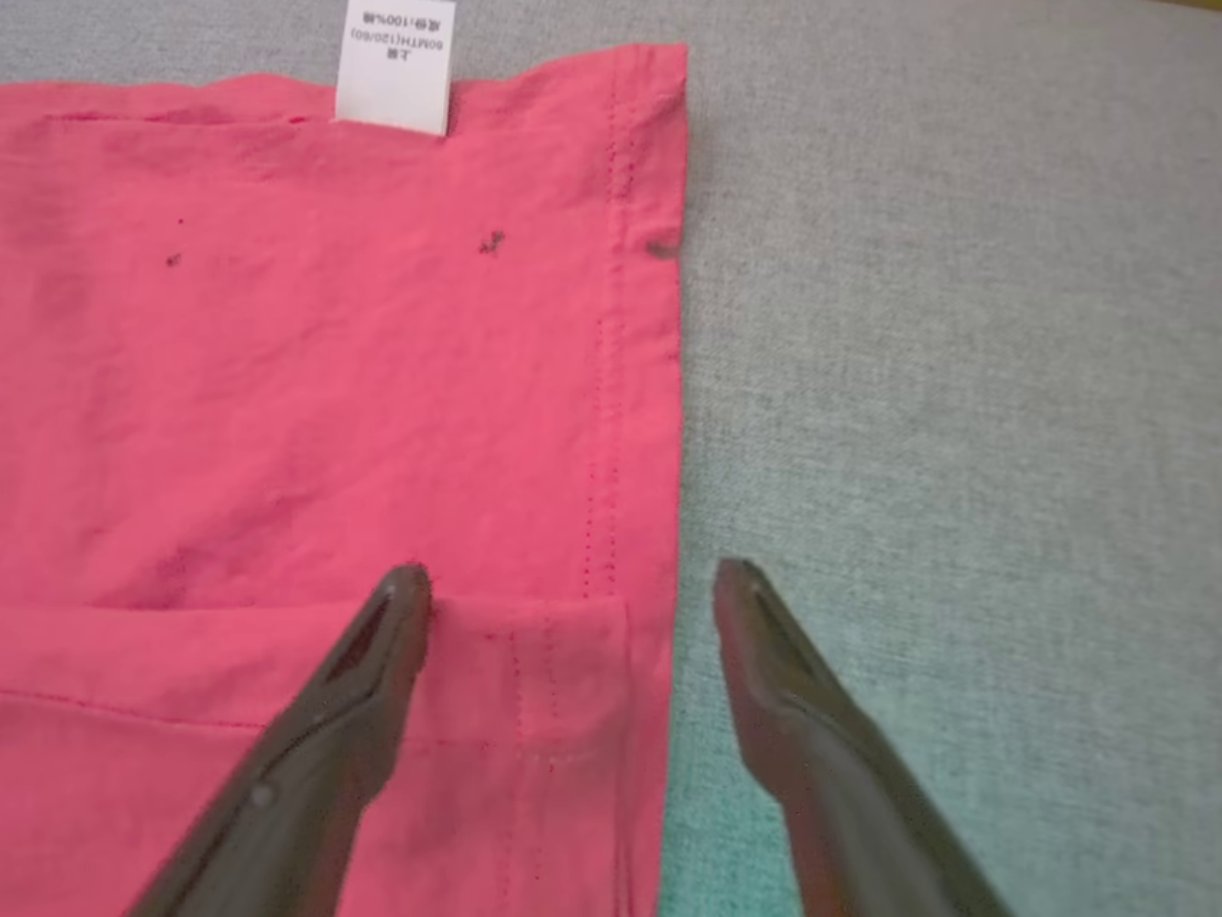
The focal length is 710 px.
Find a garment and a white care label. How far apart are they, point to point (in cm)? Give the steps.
Garment: pixel (142, 383), depth: about 14.7 cm
White care label: pixel (393, 62), depth: about 16.5 cm
Offset across the image: about 9.3 cm
Depth offset = 16.5 - 14.7 = 1.8 cm
Total distance = sqrt(offset across the image^2 + depth offset^2) = sqrt(9.3^2 + 1.8^2) = 9.5 cm
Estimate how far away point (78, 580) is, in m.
0.132
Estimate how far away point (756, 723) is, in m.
0.085
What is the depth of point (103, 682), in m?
0.111
